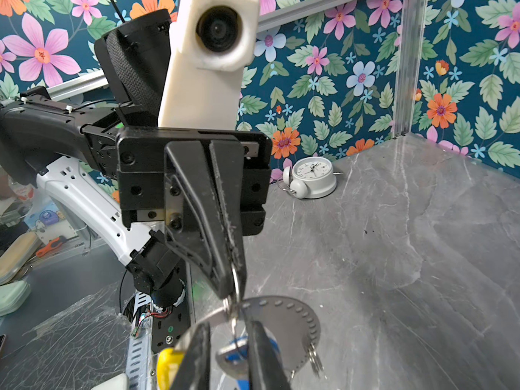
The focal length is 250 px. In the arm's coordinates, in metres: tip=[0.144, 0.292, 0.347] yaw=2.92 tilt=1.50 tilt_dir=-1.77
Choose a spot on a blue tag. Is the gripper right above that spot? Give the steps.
Blue tag: at (234, 356)
Going straight down, the gripper lands: below the picture
Gap right in the picture ≈ 0.006 m
Gap up in the picture ≈ -0.015 m (measured in the arm's xy plane; from this camera angle, the point appears above the landing spot)
Picture right, in the arm's axes = (cos(yaw), sin(yaw)) = (cos(2.92), sin(2.92)) = (-0.976, 0.220)
Picture up, in the arm's axes = (-sin(yaw), cos(yaw)) = (-0.220, -0.976)
Move = gap right × picture right + gap up × picture up = 0.006 × (-0.976, 0.220) + (-0.015) × (-0.220, -0.976) = (-0.003, 0.016) m
Target = tip + move = (0.144, 0.292) + (-0.003, 0.016) = (0.141, 0.308) m
Distance to move = √((-0.003)² + 0.016²) = 0.016 m
Lined up (within 0.02 m)? 0.016 < 0.02, so yes
